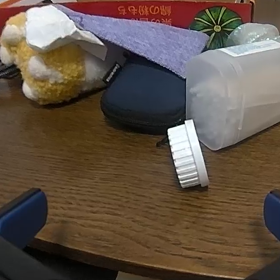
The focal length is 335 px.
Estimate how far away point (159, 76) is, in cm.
27.2
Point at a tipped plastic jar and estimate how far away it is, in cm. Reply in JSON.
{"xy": [244, 94], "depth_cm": 21.7}
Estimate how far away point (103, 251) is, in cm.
16.9
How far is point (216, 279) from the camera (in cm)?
15.3
